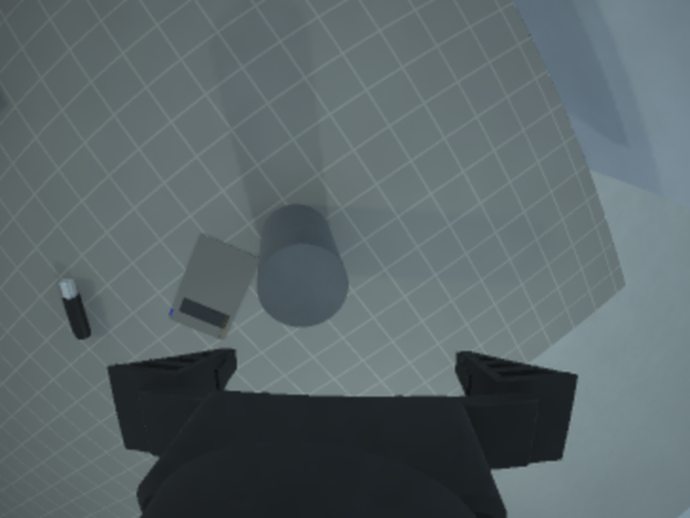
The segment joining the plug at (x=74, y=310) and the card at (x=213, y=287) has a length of 12.9 cm.
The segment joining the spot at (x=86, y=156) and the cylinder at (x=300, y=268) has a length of 20.0 cm.
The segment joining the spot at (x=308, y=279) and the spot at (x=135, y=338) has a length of 20.2 cm.
